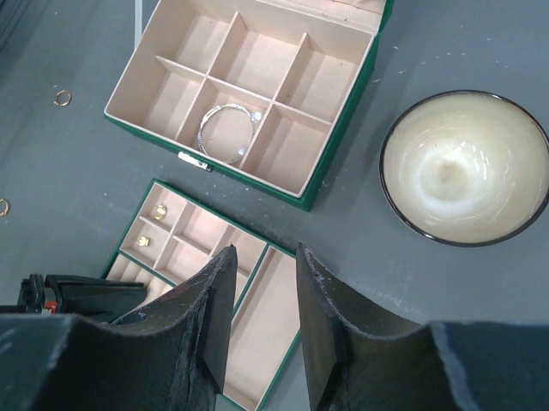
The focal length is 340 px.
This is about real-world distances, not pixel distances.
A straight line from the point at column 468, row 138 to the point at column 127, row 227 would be 14 inches long.
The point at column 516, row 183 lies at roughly 11 inches from the camera.
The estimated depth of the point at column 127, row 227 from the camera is 14 inches.
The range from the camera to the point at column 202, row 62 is 15 inches.
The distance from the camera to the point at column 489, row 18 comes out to 14 inches.
